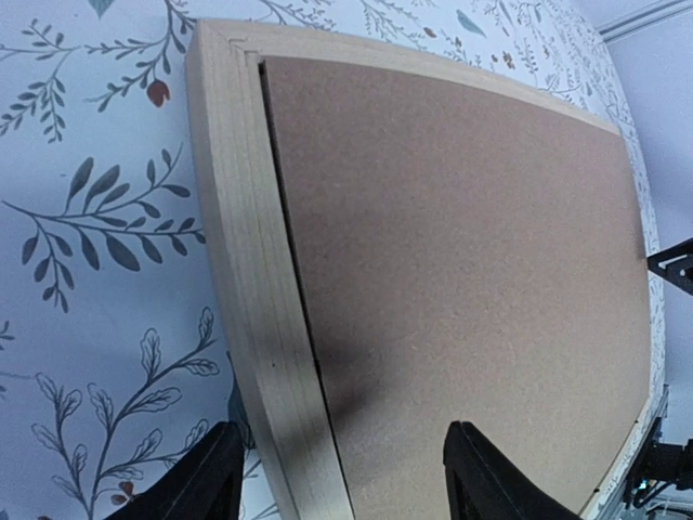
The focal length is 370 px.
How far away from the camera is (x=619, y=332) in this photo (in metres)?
0.260

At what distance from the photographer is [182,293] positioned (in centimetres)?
10.8

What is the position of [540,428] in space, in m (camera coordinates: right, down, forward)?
(0.111, 0.098, 0.173)

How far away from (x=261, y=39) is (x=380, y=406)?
0.130 meters

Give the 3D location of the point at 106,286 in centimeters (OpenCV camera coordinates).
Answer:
(-7.1, 0.9, 9.5)

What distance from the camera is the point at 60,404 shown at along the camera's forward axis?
0.269ft

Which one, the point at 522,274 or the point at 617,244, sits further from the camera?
the point at 617,244

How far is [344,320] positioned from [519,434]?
0.125m

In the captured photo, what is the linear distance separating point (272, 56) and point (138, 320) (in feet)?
0.311

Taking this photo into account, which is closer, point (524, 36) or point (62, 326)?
point (62, 326)

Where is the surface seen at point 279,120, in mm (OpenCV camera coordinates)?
(-20, -42, 110)

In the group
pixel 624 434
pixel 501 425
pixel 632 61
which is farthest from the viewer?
pixel 632 61

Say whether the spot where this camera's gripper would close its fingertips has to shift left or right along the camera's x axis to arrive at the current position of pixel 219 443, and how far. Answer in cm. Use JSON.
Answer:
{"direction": "left", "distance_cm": 3.0}

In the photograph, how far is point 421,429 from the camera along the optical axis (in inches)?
4.95

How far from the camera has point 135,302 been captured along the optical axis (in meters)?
0.100

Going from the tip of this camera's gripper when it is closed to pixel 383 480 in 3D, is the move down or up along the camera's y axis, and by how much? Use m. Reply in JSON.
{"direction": "down", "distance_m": 0.028}

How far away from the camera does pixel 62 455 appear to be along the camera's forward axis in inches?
3.11

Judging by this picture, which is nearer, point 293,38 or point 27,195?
point 27,195

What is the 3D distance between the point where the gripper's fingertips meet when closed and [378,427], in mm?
26

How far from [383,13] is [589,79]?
37.1cm

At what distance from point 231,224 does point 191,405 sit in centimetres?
5.9

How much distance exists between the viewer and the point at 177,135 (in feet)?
0.365

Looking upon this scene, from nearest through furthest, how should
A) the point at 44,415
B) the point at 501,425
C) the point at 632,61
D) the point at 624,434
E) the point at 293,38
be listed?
the point at 44,415 < the point at 293,38 < the point at 501,425 < the point at 624,434 < the point at 632,61

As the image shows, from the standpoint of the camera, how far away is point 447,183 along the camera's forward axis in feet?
0.482

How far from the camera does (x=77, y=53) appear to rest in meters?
0.092

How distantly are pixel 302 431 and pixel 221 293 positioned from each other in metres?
0.048

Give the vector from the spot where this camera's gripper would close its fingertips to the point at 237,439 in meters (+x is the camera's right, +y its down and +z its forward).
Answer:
(-0.030, 0.000, -0.002)
